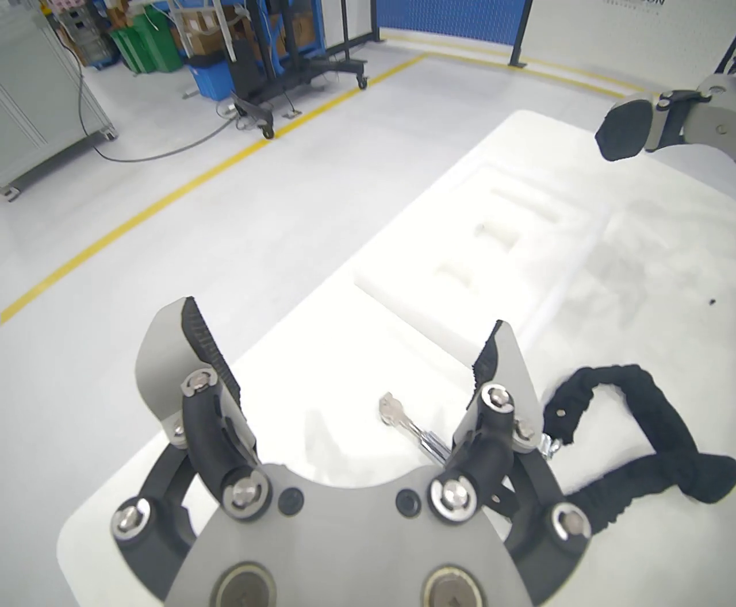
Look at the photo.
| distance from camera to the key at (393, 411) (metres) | 0.26 |
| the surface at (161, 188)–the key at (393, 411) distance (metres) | 1.94 |
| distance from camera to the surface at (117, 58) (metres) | 3.57 |
